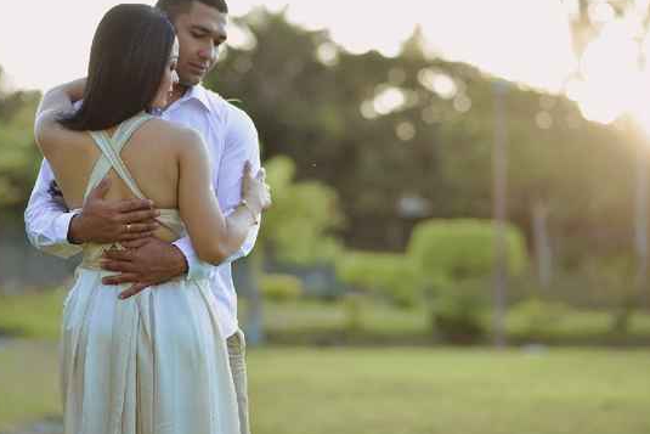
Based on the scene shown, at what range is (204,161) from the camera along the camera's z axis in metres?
3.38

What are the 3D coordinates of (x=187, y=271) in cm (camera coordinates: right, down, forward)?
(-34, 14, 348)

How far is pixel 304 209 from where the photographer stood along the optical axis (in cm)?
3174

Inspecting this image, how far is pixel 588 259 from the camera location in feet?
147

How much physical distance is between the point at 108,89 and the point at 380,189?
4778 cm

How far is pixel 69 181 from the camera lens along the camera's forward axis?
3.56 m

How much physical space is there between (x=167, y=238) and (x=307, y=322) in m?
31.0

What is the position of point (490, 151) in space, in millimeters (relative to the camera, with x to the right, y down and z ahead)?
(5663, -2249, 48128)

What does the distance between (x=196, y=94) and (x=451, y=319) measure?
29.6 metres

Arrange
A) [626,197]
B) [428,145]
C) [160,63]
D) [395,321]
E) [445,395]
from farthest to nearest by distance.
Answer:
[428,145] > [626,197] > [395,321] > [445,395] > [160,63]

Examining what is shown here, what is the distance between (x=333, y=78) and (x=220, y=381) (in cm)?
4971

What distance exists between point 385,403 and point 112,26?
11640 millimetres

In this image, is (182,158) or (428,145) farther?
(428,145)

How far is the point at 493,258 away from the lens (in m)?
37.0

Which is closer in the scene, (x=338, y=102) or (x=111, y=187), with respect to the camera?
(x=111, y=187)

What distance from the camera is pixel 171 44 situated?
11.1 feet

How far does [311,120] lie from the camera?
50.1 meters

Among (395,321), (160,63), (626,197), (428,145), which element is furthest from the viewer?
(428,145)

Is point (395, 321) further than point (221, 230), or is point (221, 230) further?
point (395, 321)

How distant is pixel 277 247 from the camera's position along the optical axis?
1274 inches

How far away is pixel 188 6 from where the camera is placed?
397 cm

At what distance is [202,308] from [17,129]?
30296 mm

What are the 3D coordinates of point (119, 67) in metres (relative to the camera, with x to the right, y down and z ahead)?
(-0.49, -0.36, 3.34)
